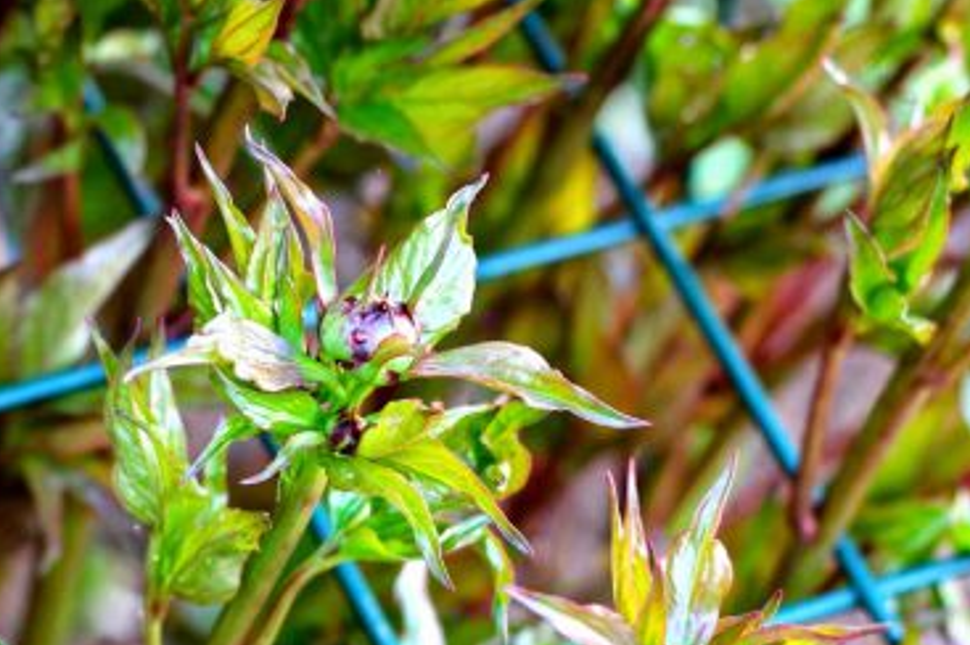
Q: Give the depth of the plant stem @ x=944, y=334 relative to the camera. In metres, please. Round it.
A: 0.83 m
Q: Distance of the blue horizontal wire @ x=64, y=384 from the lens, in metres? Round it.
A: 0.85 m
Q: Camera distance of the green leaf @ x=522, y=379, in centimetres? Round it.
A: 68 cm
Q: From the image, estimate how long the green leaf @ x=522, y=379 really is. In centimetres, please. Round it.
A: 4 cm
